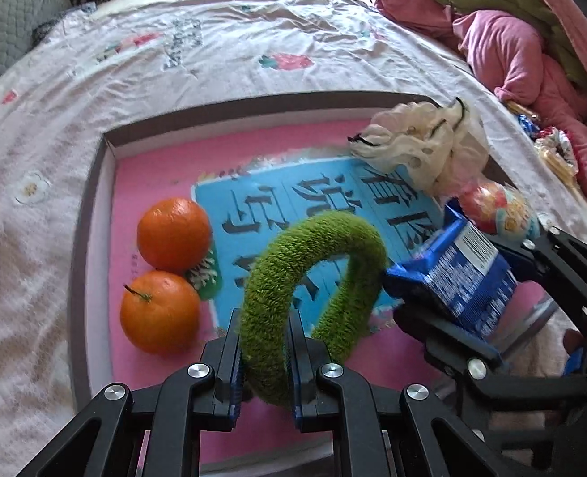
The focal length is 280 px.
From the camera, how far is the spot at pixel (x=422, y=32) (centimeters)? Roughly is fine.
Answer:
I'd say 59 centimetres.
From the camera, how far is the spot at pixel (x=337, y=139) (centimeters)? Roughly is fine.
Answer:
I'd say 21 centimetres.
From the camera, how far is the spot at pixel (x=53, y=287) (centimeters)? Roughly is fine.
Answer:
I'd say 12 centimetres.
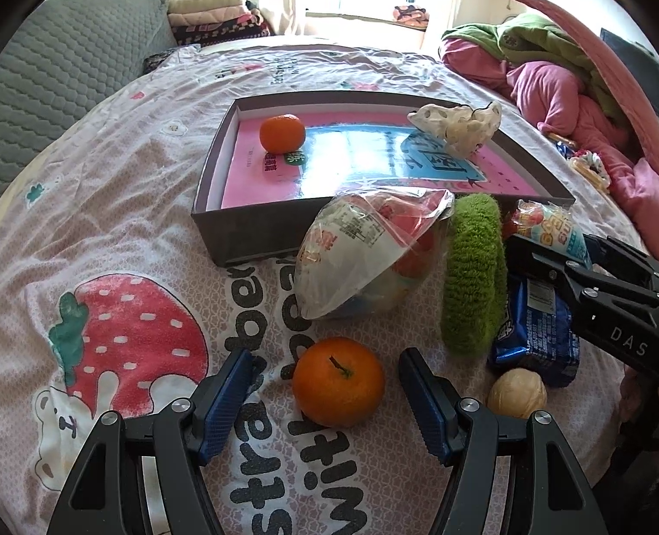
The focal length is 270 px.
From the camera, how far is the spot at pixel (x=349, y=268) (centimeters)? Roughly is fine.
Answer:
I'd say 9 centimetres.
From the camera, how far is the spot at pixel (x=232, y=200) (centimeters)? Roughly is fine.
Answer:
I'd say 17 centimetres.
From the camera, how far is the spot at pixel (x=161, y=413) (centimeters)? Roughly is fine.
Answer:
I'd say 6 centimetres.
